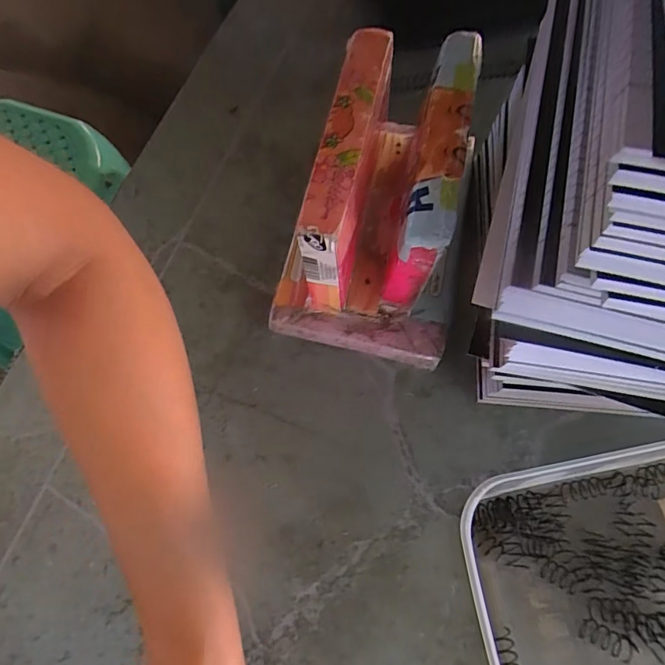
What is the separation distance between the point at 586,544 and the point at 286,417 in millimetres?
201

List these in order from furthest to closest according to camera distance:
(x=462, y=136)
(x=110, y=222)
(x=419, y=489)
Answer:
1. (x=419, y=489)
2. (x=462, y=136)
3. (x=110, y=222)

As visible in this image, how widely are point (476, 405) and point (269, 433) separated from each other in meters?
0.142

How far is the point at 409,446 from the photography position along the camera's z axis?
12.74 inches

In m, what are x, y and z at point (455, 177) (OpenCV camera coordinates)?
(0.065, -0.083, 0.259)

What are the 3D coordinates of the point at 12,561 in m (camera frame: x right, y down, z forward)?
(-0.194, 0.138, 0.295)

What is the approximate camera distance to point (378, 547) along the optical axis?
30.0 cm

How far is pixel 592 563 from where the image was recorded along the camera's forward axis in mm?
291

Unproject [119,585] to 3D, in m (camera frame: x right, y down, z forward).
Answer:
(-0.127, 0.151, 0.290)

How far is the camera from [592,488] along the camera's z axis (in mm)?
309

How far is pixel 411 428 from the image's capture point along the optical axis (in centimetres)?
32.8

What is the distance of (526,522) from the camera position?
0.295 meters

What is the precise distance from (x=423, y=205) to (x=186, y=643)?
22.9 centimetres

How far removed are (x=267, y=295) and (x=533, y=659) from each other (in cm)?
28.1

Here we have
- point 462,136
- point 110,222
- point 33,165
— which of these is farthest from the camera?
point 462,136

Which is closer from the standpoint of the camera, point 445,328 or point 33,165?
point 33,165

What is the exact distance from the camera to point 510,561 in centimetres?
29.2

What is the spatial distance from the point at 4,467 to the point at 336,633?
0.764 ft

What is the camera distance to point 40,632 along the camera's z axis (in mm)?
282

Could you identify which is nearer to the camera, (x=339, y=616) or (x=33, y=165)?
(x=33, y=165)

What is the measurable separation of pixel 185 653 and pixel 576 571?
0.736 ft

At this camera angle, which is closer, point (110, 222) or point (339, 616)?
point (110, 222)

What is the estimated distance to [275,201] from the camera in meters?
0.396
